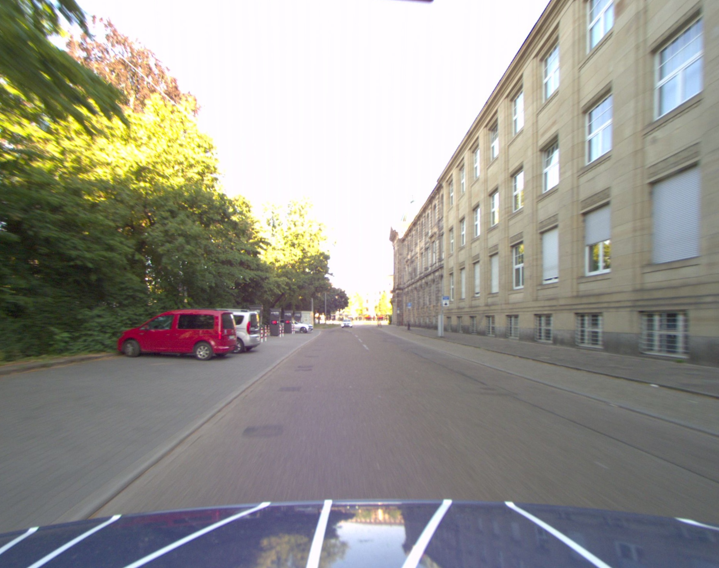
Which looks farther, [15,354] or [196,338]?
[196,338]

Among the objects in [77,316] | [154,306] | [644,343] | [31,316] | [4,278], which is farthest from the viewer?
[154,306]

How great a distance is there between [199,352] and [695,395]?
513 inches

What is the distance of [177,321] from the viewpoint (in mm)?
11882

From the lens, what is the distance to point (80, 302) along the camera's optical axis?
11.6 metres

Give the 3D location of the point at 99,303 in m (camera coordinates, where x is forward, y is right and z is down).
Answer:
(13.23, -10.48, 0.80)

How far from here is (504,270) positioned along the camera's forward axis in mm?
22988

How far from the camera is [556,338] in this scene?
55.5 ft

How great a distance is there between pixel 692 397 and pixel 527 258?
1347 cm

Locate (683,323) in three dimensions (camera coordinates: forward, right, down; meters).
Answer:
(11.07, 9.31, 1.25)

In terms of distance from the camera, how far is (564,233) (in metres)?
17.0

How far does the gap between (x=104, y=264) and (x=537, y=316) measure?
19601 mm

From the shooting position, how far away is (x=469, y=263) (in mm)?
29600

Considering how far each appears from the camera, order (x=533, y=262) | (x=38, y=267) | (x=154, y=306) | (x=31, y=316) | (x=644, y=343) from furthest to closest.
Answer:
1. (x=533, y=262)
2. (x=154, y=306)
3. (x=644, y=343)
4. (x=38, y=267)
5. (x=31, y=316)

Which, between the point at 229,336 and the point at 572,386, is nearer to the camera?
the point at 572,386

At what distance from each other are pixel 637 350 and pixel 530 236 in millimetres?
9016

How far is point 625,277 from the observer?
43.5 feet

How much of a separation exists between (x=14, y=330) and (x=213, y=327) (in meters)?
5.35

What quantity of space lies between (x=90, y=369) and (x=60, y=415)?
5.30 meters

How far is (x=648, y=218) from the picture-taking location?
12.7 m

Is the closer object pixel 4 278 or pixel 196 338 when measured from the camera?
pixel 4 278

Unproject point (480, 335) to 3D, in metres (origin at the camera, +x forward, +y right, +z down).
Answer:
(26.22, 8.61, 3.90)

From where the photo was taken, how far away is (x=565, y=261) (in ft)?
55.1
